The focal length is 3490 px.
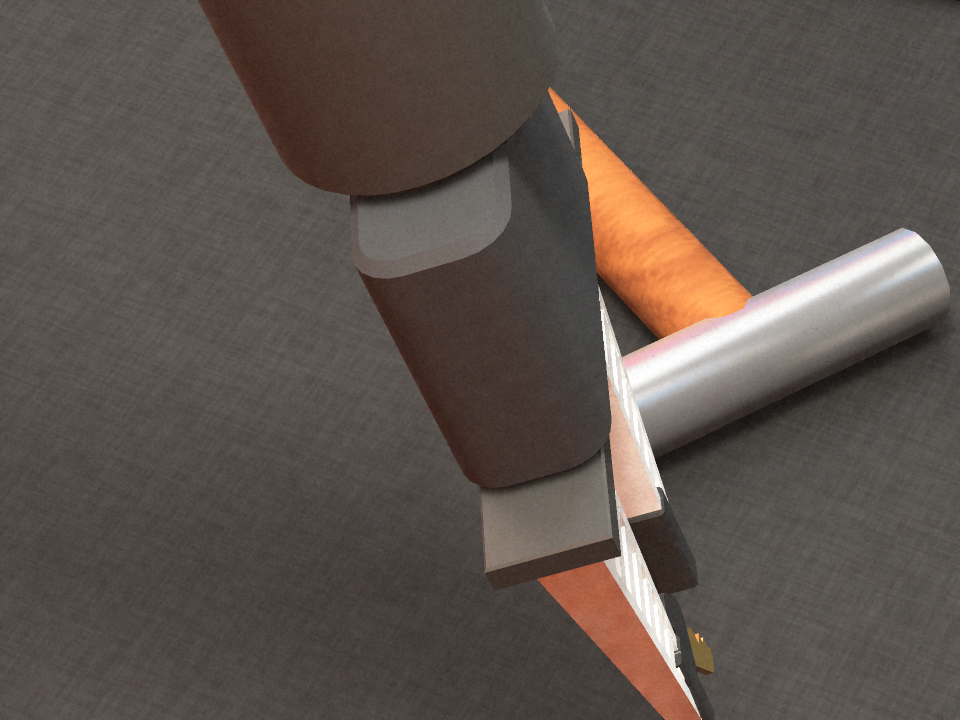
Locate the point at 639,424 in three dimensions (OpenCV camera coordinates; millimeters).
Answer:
(33, 13, 715)

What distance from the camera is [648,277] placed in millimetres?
888

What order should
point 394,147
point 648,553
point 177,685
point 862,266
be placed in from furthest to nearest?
point 862,266 → point 177,685 → point 648,553 → point 394,147

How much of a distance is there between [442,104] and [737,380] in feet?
0.964

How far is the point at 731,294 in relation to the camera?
2.881ft

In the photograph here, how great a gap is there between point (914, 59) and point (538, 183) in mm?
380

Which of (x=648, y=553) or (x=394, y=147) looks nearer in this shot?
(x=394, y=147)

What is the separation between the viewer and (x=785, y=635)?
83.4cm

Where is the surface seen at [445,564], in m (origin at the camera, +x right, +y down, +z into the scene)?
(-0.008, 0.050, 0.850)

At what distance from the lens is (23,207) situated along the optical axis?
93.8 centimetres

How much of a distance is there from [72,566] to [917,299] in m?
0.223

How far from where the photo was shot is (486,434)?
24.14 inches

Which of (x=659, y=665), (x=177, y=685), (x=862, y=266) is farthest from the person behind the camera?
(x=862, y=266)

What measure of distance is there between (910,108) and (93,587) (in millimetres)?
274

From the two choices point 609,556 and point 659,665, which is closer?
point 609,556

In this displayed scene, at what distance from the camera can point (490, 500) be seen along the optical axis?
0.624 metres

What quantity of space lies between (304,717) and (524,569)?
21.5 cm

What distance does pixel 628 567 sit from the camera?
654 millimetres

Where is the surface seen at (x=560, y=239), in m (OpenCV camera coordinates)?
(0.014, -0.022, 0.625)

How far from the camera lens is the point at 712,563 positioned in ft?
2.787

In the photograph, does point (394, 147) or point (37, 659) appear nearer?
point (394, 147)

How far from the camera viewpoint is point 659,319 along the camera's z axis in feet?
2.904

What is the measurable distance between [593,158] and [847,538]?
0.419 feet
